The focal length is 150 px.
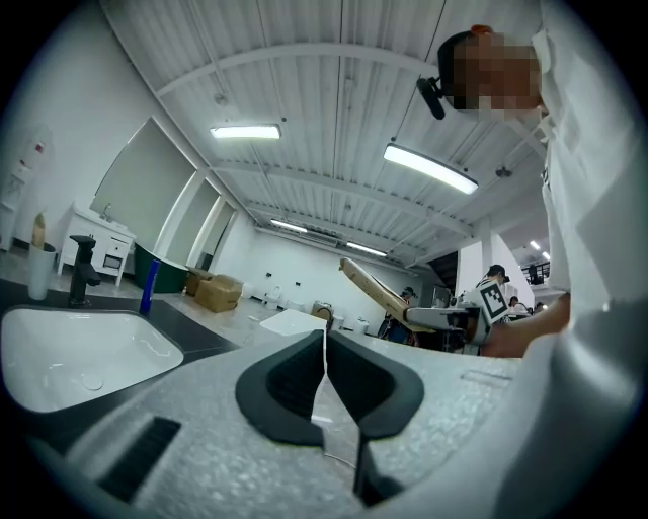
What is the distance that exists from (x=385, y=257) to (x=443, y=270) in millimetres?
1887

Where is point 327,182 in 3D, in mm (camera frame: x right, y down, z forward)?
(57, -1277, 2523)

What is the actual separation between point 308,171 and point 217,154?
2095mm

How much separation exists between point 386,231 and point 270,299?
4.036m

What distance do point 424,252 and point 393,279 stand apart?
1418mm

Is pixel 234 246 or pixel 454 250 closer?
pixel 454 250

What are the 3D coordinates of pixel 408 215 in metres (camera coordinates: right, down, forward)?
(1.720, -0.831, 2.847)

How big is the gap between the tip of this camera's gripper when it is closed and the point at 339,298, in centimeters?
493.4

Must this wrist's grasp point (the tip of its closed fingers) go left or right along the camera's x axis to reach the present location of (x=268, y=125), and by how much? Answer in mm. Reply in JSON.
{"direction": "left", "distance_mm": 663}

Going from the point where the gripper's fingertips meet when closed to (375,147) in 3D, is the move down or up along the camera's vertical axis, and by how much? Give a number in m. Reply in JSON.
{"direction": "up", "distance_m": 1.481}

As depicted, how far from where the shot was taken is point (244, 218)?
4690mm

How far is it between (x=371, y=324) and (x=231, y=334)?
4.164m

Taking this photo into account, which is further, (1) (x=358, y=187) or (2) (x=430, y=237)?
(2) (x=430, y=237)

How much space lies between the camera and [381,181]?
2.280 m

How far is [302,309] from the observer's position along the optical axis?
4.605 meters

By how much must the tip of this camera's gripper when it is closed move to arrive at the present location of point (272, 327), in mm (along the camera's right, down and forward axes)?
(-508, 647, 1259)

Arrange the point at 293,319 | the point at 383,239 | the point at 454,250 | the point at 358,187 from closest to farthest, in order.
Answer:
the point at 293,319
the point at 358,187
the point at 454,250
the point at 383,239

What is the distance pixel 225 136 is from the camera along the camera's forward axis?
5.345ft

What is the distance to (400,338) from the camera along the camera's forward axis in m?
2.752

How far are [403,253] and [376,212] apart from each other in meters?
2.097

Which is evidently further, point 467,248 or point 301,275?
point 301,275

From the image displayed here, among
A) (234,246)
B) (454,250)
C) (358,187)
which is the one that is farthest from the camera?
(234,246)

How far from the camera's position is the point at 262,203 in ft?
14.170

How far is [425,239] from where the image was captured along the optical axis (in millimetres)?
3455

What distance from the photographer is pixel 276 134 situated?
60.01 inches

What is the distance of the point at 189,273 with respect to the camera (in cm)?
265.5

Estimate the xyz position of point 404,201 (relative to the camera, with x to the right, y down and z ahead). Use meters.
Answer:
(1.408, -0.964, 2.430)
